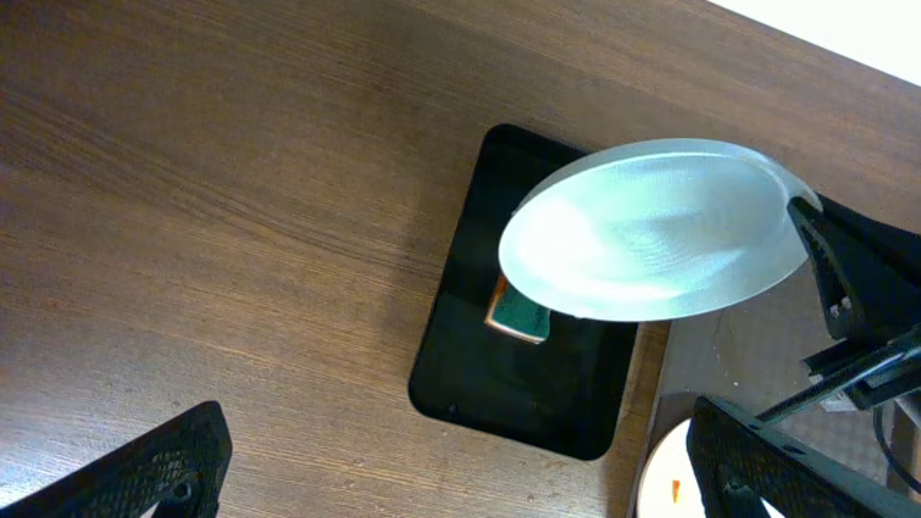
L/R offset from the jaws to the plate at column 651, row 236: 0.12 metres to the right
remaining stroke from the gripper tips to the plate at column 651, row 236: 0.21 metres
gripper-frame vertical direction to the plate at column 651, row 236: down
